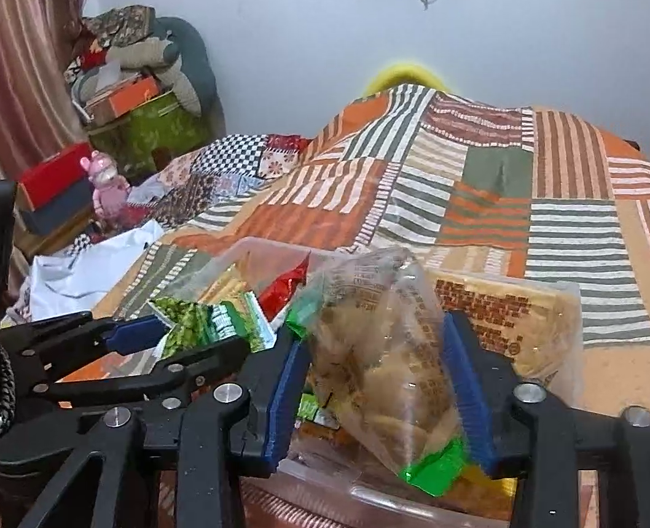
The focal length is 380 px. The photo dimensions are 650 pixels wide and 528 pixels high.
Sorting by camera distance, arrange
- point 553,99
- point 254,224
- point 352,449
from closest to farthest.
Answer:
1. point 352,449
2. point 254,224
3. point 553,99

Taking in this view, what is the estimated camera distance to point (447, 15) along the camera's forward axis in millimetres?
1121

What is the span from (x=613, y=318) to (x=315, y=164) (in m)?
0.481

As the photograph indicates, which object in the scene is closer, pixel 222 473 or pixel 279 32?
pixel 222 473

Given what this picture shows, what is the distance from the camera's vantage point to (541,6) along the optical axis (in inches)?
37.74

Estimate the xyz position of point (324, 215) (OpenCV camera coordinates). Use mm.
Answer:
(-2, -63, 493)

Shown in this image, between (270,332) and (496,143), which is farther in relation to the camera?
(496,143)

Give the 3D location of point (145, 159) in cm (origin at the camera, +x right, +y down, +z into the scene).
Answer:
(-75.7, -41.0, 141.1)

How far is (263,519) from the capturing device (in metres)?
0.180

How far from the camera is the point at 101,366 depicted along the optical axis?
1.034ft

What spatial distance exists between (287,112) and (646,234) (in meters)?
1.536

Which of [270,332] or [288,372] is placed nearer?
[288,372]

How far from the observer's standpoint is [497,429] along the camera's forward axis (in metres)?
0.067

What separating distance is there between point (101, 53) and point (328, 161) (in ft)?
5.428

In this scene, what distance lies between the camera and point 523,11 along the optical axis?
100.2 cm

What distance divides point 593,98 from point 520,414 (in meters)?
1.574

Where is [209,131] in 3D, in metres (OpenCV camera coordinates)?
(-0.562, -0.610, 1.666)

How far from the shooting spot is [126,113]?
1315 mm

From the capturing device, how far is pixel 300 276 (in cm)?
26.5

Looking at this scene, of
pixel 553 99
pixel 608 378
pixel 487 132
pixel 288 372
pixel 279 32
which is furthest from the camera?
pixel 279 32

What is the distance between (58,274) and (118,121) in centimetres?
93.5

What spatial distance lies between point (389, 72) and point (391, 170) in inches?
41.38

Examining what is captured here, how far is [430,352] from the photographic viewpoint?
0.361 feet
